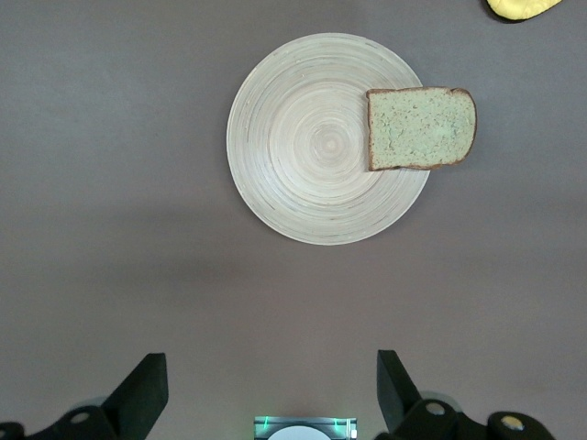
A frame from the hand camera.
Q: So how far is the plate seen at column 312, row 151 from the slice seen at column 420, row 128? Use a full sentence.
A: Going straight from the plate to the slice covers 16.0 cm.
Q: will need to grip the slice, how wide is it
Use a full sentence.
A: The estimated width of the slice is 14.1 cm.
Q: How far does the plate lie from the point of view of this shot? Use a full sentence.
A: The camera is separated from the plate by 54.9 cm.
